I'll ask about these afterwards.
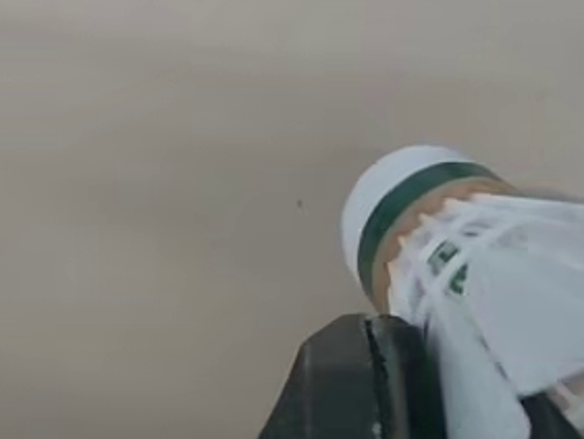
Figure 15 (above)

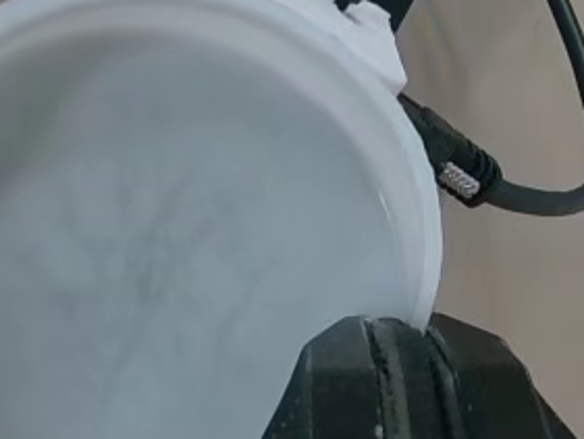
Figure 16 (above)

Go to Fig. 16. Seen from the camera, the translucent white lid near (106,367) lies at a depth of 0.112 meters.
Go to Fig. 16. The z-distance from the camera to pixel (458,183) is 0.161 meters.
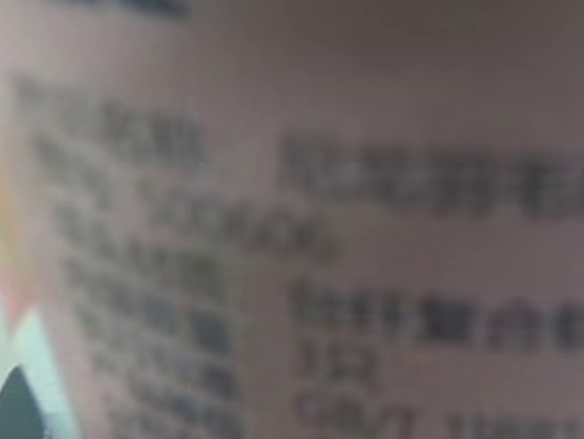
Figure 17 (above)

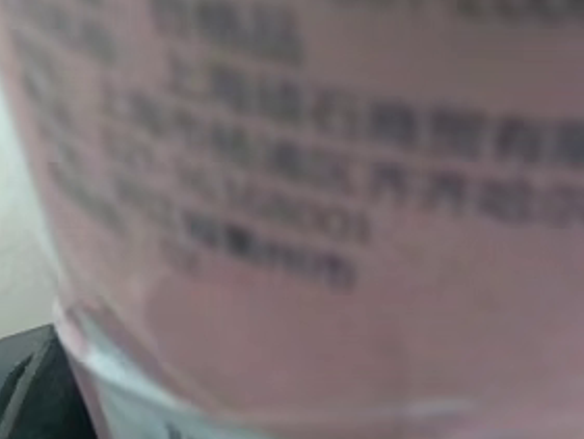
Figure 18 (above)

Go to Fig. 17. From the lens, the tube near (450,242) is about 0.044 meters away.
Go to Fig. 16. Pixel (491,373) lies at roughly 0.072 meters from the camera.
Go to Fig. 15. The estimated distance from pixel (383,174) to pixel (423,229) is 0.023 meters.
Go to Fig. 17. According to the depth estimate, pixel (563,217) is 0.043 meters from the camera.
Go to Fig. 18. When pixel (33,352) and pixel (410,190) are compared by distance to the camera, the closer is pixel (410,190).
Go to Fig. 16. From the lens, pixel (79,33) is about 0.094 meters away.
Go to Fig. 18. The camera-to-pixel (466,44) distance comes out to 0.038 meters.
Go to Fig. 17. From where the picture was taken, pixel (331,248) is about 0.045 meters away.
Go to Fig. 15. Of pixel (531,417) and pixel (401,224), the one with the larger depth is pixel (401,224).
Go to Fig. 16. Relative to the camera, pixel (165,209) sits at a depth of 0.112 meters.
